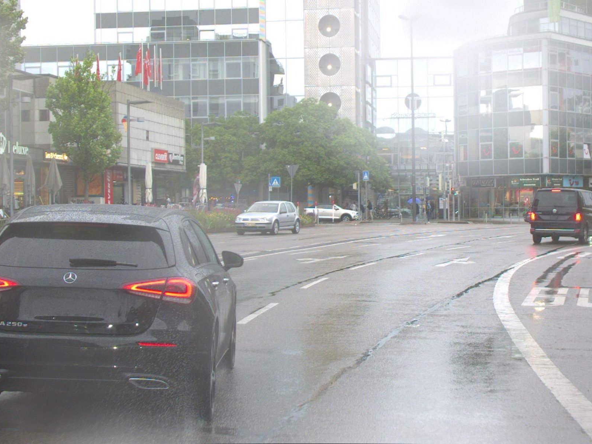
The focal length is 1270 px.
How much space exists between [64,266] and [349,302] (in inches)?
440

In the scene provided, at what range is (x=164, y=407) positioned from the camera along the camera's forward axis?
751 cm

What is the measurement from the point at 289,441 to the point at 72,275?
1681mm

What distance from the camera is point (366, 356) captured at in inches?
495

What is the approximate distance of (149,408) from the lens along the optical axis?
7.41 metres

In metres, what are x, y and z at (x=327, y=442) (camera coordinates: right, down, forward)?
(0.20, 1.37, 7.93)

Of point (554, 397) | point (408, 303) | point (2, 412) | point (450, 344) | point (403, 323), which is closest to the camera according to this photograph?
point (2, 412)

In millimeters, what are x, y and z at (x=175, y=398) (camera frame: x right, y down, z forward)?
(-713, 1037, 7492)

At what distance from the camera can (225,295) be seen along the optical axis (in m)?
7.66

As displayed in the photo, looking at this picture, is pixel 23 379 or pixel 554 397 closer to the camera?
pixel 23 379

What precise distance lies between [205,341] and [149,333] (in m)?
0.34

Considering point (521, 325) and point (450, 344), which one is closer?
point (450, 344)

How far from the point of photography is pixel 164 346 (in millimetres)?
7494

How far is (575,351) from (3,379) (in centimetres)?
741

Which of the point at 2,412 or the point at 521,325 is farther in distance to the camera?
the point at 521,325

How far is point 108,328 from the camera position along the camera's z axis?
7.54m

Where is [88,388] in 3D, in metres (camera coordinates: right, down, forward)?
(-1.22, 0.98, 7.48)

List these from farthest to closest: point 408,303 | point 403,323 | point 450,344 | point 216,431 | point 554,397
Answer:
point 408,303 → point 403,323 → point 450,344 → point 554,397 → point 216,431

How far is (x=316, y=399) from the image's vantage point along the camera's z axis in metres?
9.84

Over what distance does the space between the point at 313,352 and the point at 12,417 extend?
583cm

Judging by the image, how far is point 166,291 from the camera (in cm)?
761

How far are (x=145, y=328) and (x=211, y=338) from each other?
0.40m

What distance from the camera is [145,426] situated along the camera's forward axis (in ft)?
24.8
